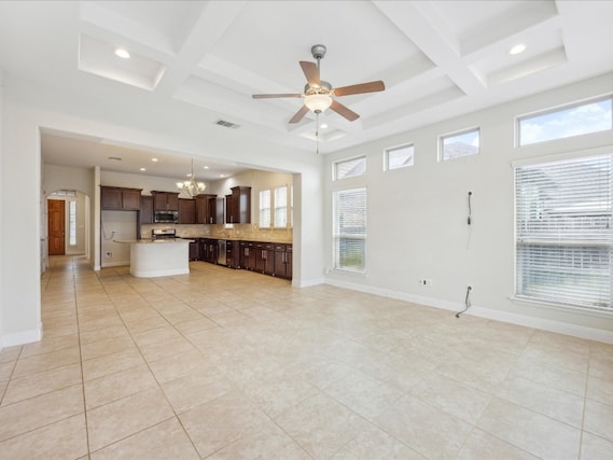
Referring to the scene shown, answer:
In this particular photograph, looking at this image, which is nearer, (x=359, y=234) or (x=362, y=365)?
(x=362, y=365)

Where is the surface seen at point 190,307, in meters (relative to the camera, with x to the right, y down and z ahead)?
(-1.89, 1.25, 4.57)

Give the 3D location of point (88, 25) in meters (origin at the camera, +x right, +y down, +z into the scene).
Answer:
(-1.87, -1.76, 2.41)

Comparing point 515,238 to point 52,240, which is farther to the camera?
point 52,240

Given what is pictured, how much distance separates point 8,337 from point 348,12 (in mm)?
4826

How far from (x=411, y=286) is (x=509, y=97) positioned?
311 centimetres

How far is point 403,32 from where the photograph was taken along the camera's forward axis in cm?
272

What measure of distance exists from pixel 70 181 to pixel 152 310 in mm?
6896

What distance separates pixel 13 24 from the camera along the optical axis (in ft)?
7.74

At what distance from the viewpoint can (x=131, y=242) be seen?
302 inches

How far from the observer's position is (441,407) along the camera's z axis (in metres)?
2.10

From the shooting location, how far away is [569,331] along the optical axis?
3.50 m

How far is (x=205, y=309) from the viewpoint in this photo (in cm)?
445

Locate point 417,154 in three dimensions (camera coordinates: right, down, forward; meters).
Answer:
(1.89, -1.29, 4.89)

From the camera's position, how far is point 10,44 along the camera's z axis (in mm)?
2594

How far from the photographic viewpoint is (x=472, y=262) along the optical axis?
4281mm

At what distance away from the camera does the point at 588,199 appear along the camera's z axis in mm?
3396

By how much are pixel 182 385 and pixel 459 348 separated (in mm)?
2799

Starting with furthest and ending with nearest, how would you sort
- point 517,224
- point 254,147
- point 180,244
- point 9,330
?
point 180,244, point 254,147, point 517,224, point 9,330

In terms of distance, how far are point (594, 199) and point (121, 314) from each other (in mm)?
6387

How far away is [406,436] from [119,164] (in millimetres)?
9327

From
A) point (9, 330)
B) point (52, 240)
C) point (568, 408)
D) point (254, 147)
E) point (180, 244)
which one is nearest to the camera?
point (568, 408)

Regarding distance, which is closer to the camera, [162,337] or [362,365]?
[362,365]
